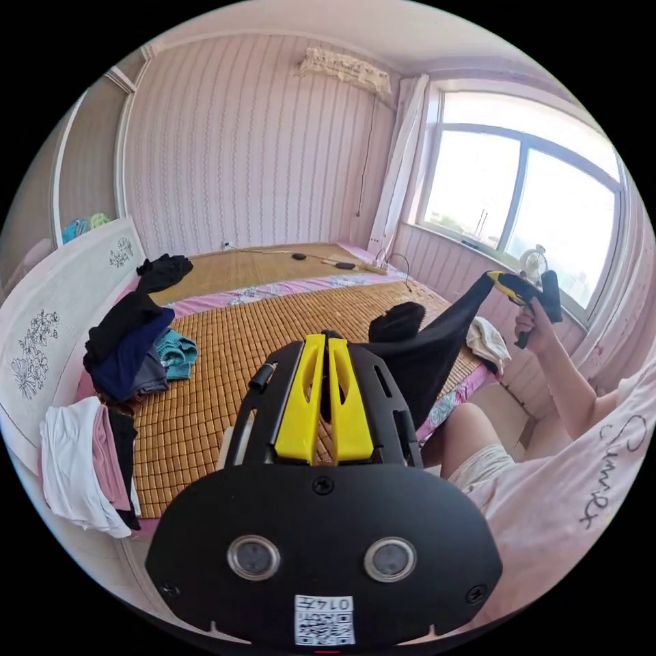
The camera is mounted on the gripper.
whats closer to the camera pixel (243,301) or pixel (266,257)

pixel (243,301)

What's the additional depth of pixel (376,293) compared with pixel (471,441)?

69.1 cm

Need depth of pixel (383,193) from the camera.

160.2 cm

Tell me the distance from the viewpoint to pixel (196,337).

64.4 cm

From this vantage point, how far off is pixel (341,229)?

178.5 cm

